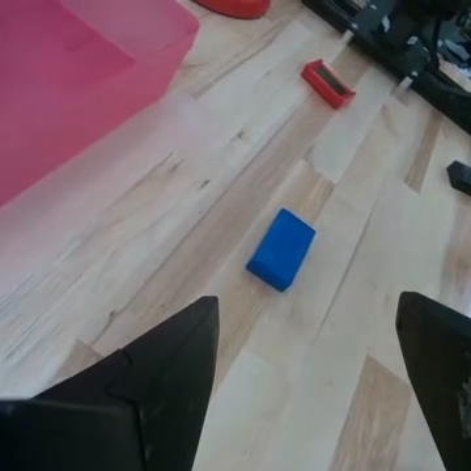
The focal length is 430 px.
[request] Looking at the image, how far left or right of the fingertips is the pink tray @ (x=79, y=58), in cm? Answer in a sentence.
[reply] That's 18 centimeters left.
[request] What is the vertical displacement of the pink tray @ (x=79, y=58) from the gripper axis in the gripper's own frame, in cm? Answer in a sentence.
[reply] Moving 8 centimeters up aligns it.
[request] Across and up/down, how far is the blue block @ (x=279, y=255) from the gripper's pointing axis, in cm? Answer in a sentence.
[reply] Move the gripper 1 centimeter left and 7 centimeters down.
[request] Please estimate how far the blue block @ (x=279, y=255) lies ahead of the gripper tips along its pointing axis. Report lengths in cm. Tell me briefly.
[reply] 20 centimeters or so.
